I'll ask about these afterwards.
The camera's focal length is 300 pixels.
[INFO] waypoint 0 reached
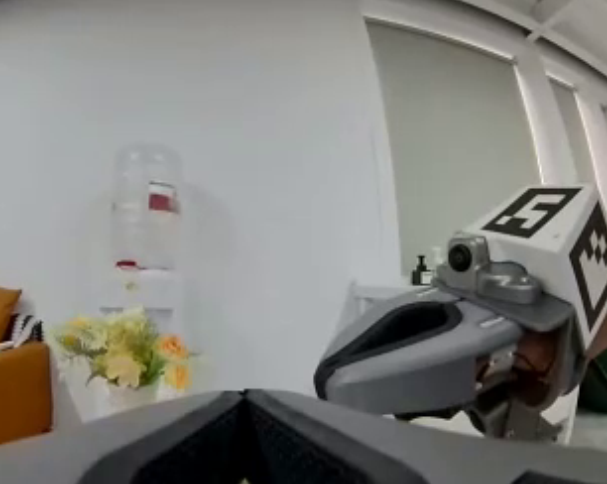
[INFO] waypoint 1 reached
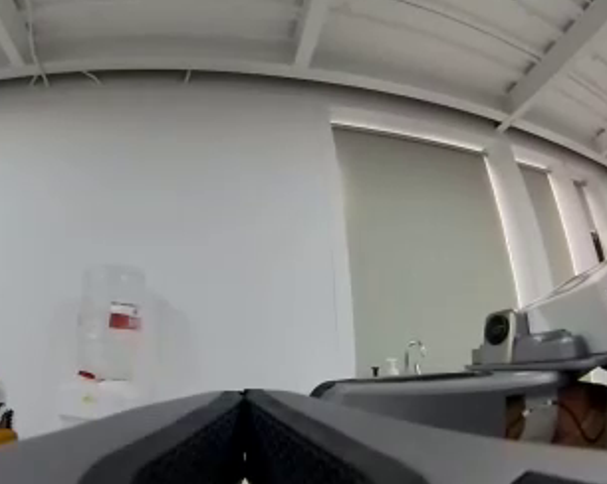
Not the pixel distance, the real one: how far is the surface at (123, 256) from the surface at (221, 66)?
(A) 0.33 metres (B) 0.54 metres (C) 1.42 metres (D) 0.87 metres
(C)

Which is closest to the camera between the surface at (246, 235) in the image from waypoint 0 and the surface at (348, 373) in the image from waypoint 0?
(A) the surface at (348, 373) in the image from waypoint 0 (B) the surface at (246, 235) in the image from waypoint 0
(A)

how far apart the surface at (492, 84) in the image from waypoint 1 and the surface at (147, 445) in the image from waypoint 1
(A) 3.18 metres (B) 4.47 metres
(A)

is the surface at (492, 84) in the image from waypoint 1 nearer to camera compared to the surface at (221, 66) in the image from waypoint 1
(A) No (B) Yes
(A)

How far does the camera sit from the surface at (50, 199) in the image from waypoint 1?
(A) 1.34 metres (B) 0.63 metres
(A)

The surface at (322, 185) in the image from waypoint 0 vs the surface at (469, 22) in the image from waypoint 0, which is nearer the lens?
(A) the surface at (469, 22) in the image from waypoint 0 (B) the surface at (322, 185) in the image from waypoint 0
(B)

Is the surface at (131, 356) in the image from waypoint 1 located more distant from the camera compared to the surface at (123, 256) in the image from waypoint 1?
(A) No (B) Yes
(A)

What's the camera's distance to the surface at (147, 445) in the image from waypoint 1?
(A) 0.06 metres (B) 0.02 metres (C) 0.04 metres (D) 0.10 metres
(A)

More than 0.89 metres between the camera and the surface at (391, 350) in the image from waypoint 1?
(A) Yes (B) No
(A)

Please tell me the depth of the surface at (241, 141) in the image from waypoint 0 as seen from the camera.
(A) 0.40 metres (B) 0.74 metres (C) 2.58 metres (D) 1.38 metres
(D)

